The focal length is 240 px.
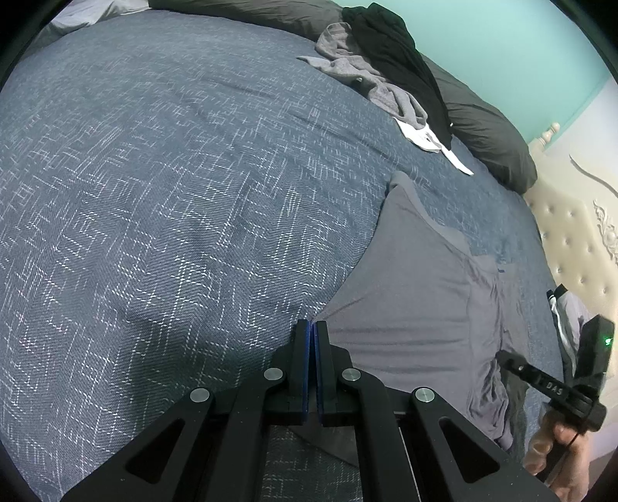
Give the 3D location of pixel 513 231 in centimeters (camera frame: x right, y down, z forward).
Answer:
(62.6, -9.8, 53.0)

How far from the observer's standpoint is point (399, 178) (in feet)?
0.741

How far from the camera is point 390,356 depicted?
13.6 centimetres

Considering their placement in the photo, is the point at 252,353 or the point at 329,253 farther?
the point at 329,253

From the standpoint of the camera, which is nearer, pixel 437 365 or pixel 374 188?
pixel 437 365

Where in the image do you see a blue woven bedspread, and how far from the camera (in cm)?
[162,201], 10.4 cm

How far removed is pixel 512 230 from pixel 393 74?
0.563 m

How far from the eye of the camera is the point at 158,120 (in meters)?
0.122

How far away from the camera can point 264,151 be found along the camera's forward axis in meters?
0.156

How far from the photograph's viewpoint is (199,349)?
0.091m

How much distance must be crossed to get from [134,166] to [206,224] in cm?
6.2

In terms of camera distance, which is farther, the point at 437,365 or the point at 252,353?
the point at 437,365

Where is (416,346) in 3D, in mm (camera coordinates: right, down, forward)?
(75, 58, 149)

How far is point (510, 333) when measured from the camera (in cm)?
23.3

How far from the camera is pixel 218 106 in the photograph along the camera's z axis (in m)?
0.158

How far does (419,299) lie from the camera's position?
167 millimetres

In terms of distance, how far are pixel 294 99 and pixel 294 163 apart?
0.126 meters

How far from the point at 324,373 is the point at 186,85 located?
0.837ft
